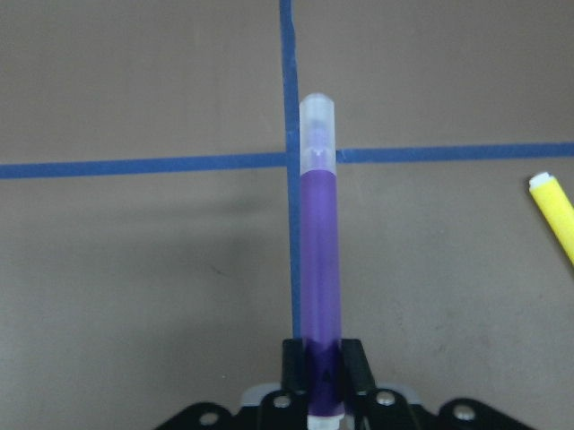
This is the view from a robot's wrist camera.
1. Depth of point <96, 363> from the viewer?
Depth: 25.7 cm.
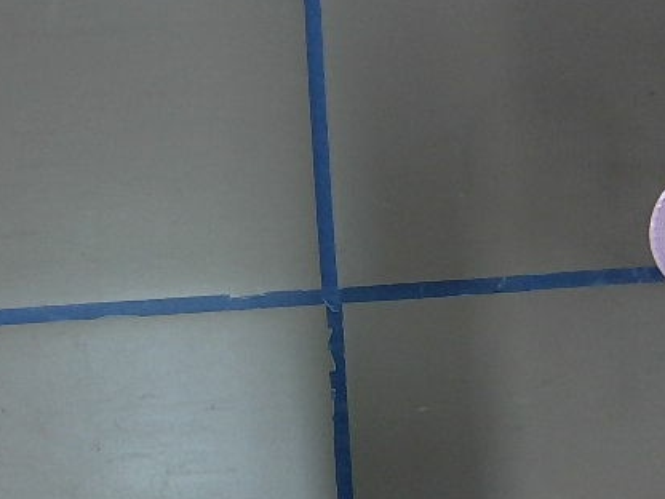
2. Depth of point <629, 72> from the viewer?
Depth: 46.2 cm.
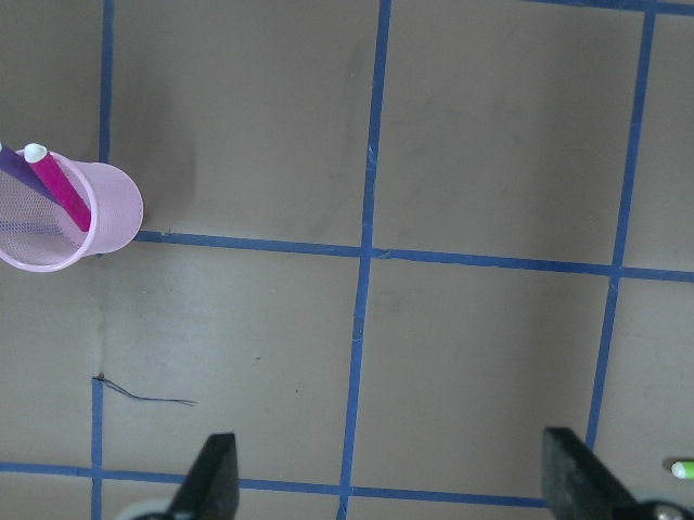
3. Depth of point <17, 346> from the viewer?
Depth: 47.9 cm.
